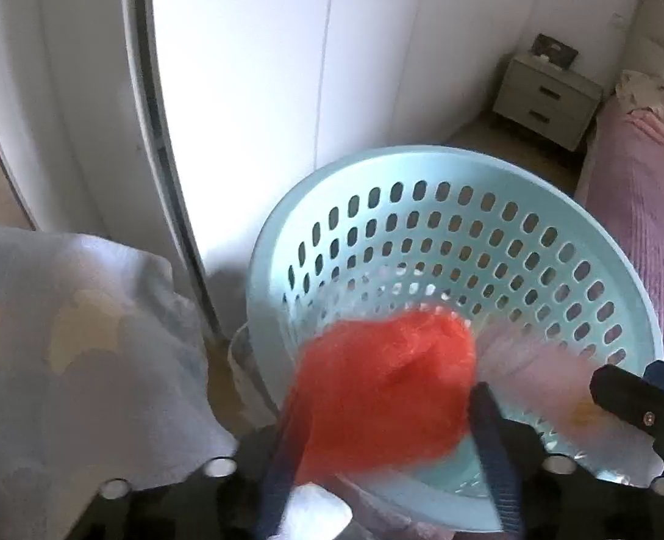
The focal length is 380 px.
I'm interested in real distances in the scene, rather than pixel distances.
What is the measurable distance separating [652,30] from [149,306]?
2134 millimetres

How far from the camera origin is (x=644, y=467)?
0.09 meters

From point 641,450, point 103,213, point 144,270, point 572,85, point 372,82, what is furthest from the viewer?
point 572,85

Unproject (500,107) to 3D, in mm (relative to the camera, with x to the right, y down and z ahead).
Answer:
(853, -885, 1718)

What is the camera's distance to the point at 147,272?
23.9cm

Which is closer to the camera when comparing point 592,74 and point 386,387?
point 386,387

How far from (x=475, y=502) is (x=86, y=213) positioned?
1.21 m

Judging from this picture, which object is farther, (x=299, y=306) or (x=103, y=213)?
(x=103, y=213)

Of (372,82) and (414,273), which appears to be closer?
(414,273)

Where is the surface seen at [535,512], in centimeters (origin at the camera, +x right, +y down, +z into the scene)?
(3.9, 4.9, 5.6)

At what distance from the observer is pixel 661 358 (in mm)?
166

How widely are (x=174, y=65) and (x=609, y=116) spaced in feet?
5.07

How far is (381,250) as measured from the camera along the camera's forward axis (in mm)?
322

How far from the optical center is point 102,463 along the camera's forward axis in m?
0.11

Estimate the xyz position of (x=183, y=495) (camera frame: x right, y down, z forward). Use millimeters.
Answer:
(-35, 47, 67)

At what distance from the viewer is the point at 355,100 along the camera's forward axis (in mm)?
839

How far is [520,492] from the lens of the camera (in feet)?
0.20

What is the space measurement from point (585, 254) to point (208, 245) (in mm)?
593

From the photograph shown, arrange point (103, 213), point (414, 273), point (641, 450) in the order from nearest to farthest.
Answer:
point (641, 450) → point (414, 273) → point (103, 213)

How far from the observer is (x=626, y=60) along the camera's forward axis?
1226 mm

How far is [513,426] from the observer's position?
82mm

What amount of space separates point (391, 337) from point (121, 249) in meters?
0.20

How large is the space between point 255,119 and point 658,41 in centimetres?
189.1
